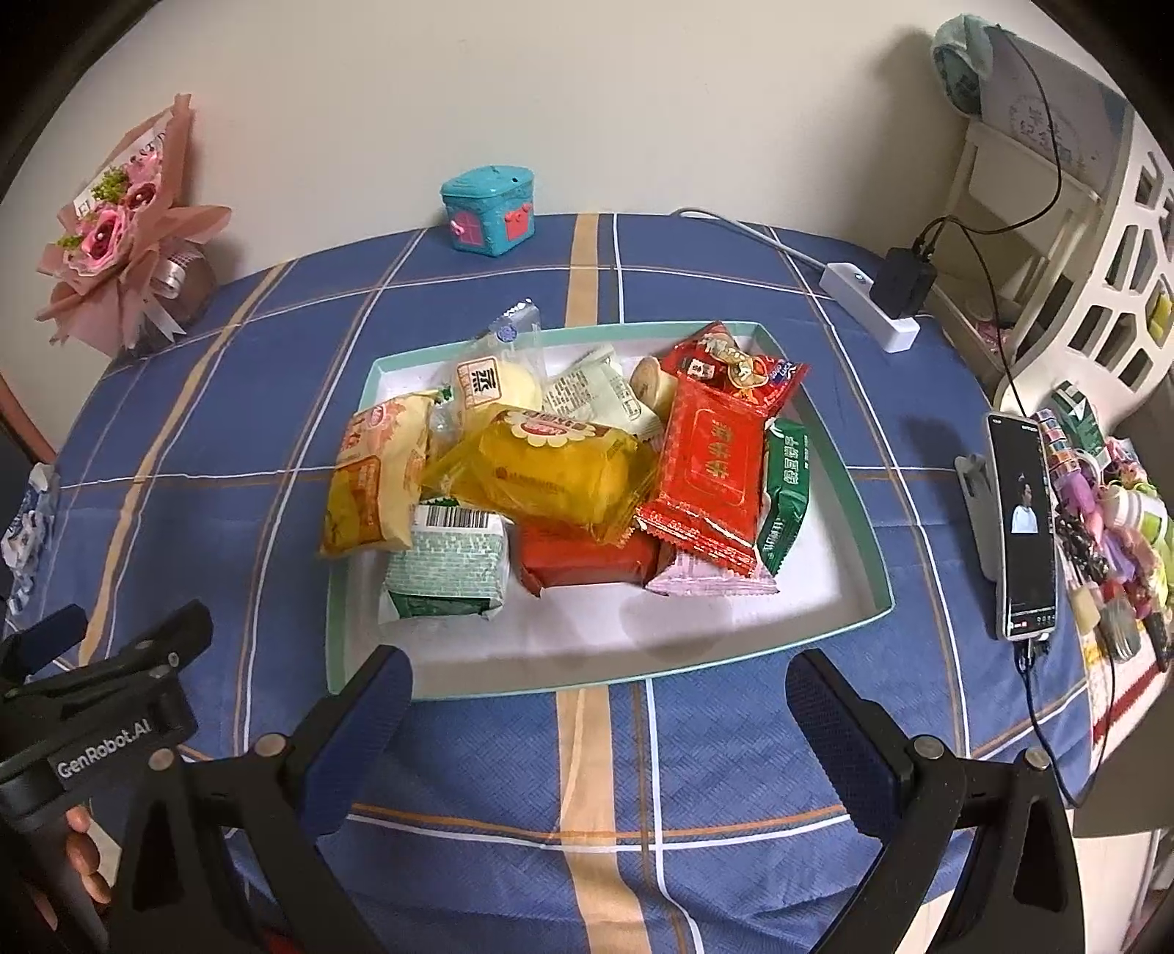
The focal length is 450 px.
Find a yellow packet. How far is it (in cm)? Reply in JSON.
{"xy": [536, 465], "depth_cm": 19.2}
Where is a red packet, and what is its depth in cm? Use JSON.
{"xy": [703, 508], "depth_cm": 19.6}
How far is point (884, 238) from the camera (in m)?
0.452
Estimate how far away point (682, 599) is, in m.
0.230
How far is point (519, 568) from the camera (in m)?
0.236
